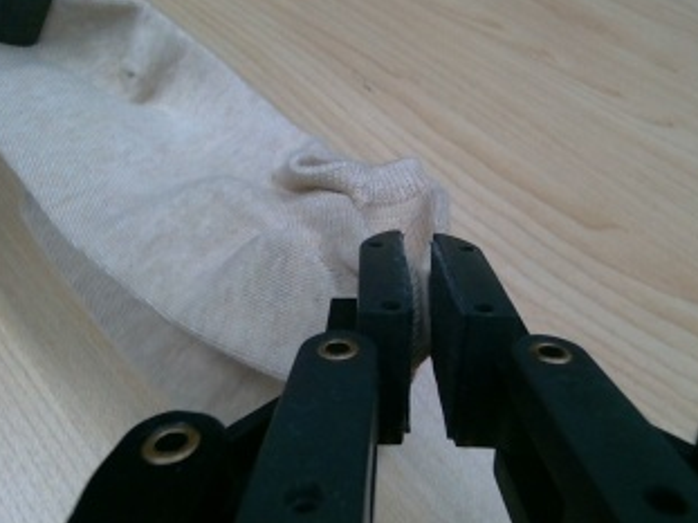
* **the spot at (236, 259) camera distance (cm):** 11
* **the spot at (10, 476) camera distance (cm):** 13
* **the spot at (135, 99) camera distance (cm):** 16
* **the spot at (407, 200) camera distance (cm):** 12
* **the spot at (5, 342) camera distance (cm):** 16
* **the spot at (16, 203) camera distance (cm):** 19
